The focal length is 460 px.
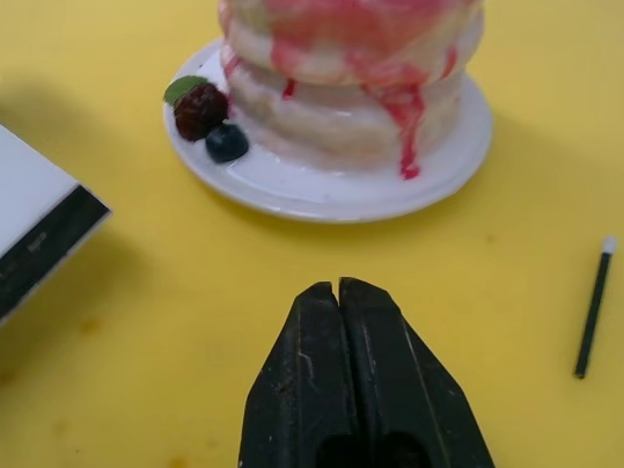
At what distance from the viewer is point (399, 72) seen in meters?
0.127

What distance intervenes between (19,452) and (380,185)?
122 mm

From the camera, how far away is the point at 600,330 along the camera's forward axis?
0.133 m

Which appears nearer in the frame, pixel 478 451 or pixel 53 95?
pixel 478 451

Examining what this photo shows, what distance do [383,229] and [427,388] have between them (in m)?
0.091

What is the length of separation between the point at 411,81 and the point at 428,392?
0.093m

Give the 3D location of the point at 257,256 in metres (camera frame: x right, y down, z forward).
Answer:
(-0.018, 0.007, 0.144)

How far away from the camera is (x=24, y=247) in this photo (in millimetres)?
104

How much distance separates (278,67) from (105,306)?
8.5cm

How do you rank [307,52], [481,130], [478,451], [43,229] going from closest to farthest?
[478,451], [43,229], [307,52], [481,130]

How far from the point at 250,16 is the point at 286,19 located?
1.3cm

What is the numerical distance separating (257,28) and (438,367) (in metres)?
0.106

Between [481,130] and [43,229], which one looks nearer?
[43,229]

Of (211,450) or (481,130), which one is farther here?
(481,130)

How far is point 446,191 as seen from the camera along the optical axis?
148 millimetres

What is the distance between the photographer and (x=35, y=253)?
0.106 metres

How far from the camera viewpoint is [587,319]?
0.435 ft

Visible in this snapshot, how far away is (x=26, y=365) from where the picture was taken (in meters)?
0.117

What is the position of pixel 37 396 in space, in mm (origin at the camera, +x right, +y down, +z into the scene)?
(-71, 42, 112)

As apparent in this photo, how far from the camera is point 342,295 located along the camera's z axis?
8.6 cm

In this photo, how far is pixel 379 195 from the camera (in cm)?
14.5

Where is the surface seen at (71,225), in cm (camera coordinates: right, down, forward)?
(-6.0, -0.2, 11.1)

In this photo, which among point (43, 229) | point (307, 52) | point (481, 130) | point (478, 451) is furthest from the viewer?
point (481, 130)
